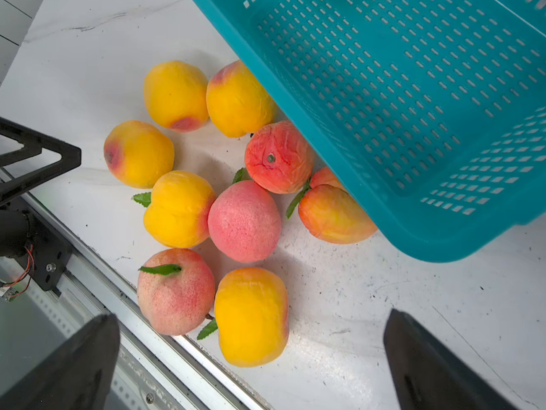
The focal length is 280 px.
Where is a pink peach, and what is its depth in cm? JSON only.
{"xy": [244, 223], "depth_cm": 26.1}
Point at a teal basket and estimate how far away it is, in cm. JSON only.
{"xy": [468, 82], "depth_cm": 27.9}
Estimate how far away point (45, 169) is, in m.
0.221
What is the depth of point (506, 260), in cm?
24.8
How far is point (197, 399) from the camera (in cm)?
31.2
